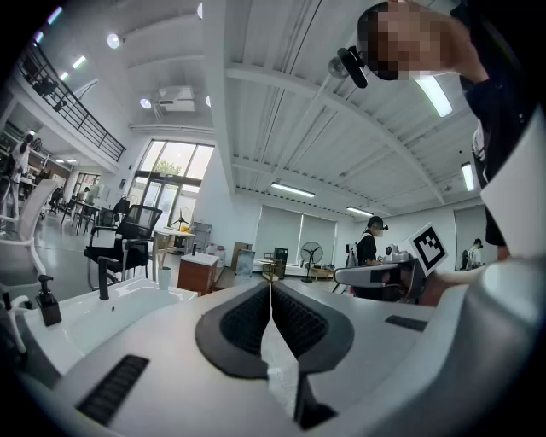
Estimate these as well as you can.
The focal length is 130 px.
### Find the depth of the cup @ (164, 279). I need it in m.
0.555 meters

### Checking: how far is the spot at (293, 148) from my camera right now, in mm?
2153 millimeters

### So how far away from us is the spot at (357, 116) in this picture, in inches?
43.8 inches

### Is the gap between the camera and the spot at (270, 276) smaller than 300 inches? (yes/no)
Yes

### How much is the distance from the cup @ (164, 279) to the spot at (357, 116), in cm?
230.1 centimeters

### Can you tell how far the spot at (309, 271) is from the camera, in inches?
164.4 inches

